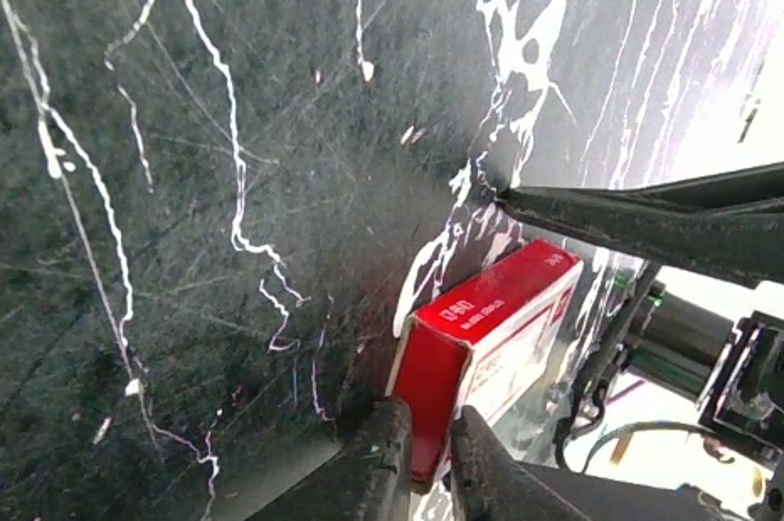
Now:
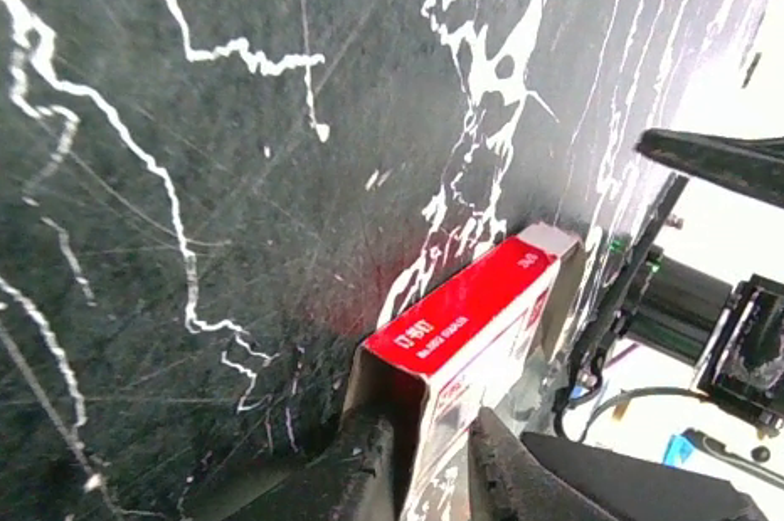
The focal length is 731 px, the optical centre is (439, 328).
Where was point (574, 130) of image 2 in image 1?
[588, 136]
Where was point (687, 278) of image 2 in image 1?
[689, 313]
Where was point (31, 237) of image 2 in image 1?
[105, 103]
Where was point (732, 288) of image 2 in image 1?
[733, 324]
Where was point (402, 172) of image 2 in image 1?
[434, 134]
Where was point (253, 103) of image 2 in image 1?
[309, 21]
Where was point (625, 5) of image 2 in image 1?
[639, 18]
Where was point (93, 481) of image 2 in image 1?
[132, 386]
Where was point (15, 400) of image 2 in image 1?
[73, 274]
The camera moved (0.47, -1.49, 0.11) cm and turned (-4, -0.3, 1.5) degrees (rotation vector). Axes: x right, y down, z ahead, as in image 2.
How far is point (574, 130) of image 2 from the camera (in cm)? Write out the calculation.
Same point in image 1: (588, 136)
Lens distortion: small
Corrected for the turn = (588, 136) rotated by (4, 0.3, -1.5) degrees = (589, 76)
Parallax in y = 76 − 130 = -54 px
Pixels from centre = 76 − 328 = -252 px
Depth = (focal length × move down − pixels from centre × move ahead) / parallax = (731 × (-1.49) − (-252) × 0.11) / (-54) = (-1089.19 − (-27.72)) / (-54) = -1061.47 / (-54) = 19.7 cm
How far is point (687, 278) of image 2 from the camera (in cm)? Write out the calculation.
Same point in image 1: (689, 313)
Lens distortion: small
Corrected for the turn = (689, 313) rotated by (4, 0.3, -1.5) degrees = (693, 255)
Parallax in y = 255 − 278 = -23 px
Pixels from centre = 255 − 328 = -73 px
Depth = (focal length × move down − pixels from centre × move ahead) / parallax = (731 × (-1.49) − (-73) × 0.11) / (-23) = (-1089.19 − (-8.03)) / (-23) = -1081.16 / (-23) = 47.0 cm
